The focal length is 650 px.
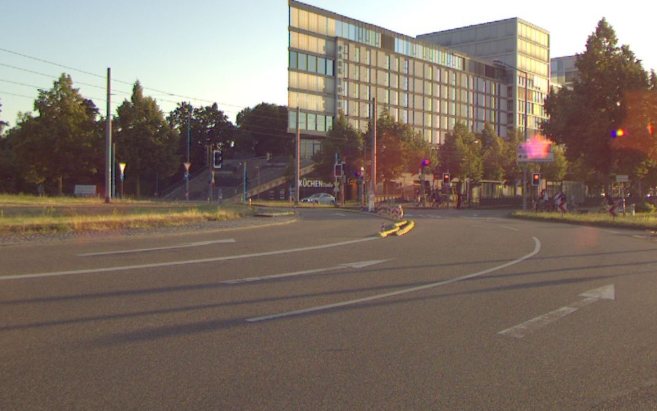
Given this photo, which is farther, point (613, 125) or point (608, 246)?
point (613, 125)

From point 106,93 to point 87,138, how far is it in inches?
1211

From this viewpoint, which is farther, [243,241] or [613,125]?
[613,125]

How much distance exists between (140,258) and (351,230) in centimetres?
913

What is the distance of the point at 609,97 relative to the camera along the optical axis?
50509 millimetres

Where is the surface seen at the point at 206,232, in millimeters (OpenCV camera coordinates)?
(-3278, 698, 17139)

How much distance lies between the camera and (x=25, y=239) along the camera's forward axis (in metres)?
13.6

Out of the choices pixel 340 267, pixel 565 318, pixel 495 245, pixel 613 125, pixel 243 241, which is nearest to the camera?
pixel 565 318

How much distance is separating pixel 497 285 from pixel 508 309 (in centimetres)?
196

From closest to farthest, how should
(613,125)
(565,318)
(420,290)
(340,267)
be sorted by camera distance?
(565,318) < (420,290) < (340,267) < (613,125)

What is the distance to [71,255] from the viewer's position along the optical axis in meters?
11.5

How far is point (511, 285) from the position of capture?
10.00 meters

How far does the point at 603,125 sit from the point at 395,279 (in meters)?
45.6

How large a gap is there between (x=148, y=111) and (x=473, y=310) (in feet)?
211

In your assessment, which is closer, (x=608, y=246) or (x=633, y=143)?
(x=608, y=246)

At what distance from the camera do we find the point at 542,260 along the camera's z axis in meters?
13.7

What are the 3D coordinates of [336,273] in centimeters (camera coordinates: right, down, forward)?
(12, 108, 1090)

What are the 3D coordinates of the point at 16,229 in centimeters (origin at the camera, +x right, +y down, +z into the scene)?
(-748, 56, 1503)

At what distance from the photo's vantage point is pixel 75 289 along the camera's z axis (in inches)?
329

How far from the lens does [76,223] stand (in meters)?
16.4

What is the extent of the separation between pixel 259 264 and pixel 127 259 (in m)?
2.34

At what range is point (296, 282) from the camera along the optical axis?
9570mm

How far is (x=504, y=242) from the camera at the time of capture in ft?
58.6
